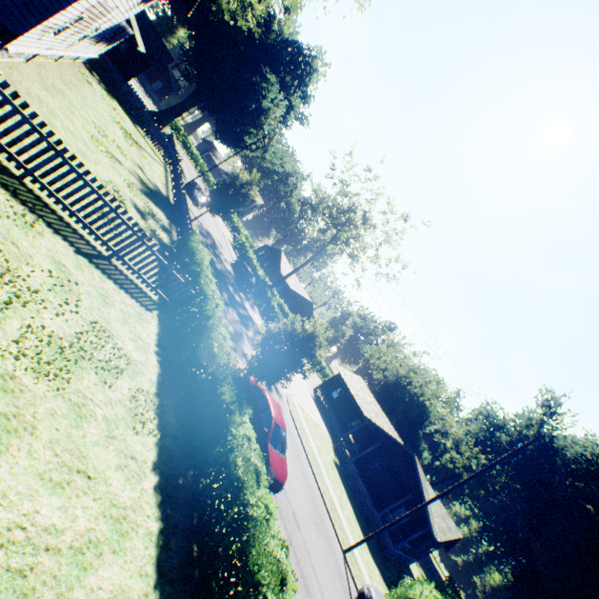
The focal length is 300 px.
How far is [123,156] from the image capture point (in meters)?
19.7

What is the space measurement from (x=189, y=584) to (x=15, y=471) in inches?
167

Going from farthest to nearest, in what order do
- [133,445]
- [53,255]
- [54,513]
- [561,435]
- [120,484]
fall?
[561,435], [53,255], [133,445], [120,484], [54,513]

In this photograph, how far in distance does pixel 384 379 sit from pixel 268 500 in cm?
6483

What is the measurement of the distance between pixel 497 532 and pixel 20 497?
7045cm

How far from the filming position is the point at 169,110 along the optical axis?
152 feet

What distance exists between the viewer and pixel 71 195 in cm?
941

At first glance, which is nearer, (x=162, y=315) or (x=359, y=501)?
(x=162, y=315)

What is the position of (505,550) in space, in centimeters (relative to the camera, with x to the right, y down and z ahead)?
(3246, 3974, 4785)

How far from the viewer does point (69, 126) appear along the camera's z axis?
14.3 m

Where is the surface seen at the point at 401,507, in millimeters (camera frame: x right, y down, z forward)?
(10227, 20898, 30484)

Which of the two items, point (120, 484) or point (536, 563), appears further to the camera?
point (536, 563)

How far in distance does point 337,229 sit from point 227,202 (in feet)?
59.9

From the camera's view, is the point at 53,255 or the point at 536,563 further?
the point at 536,563

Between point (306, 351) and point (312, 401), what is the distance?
2469 cm

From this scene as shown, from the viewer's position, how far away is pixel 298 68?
48.5 m

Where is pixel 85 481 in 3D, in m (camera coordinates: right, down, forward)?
(-3.90, 3.32, 5.51)

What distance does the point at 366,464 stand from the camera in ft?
112

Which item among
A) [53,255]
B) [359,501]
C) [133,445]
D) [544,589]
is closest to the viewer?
[133,445]

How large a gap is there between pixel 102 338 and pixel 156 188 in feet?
62.1

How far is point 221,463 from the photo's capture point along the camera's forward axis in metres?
8.11

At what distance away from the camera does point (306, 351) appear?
13.6 metres

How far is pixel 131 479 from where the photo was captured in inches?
254
